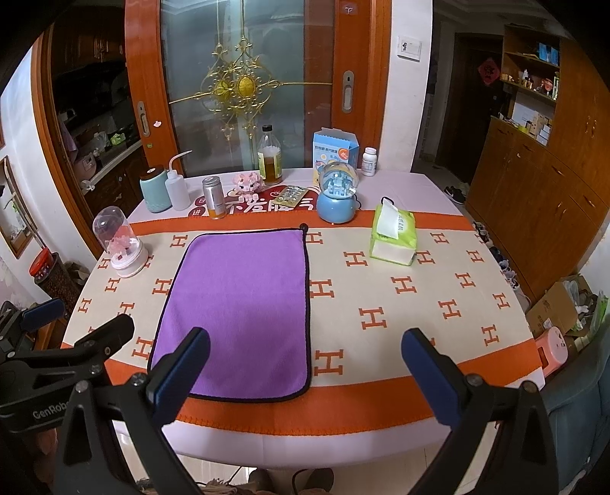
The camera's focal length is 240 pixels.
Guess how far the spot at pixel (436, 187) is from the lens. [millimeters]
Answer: Depth: 772mm.
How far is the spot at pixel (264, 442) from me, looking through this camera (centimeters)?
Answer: Estimated at 25.7cm.
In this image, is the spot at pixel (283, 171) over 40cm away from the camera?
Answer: yes
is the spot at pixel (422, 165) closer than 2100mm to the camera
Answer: no
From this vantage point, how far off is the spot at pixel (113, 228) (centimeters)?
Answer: 38.7cm, roughly.
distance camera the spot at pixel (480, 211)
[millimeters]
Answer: Roughly 1777mm from the viewpoint.
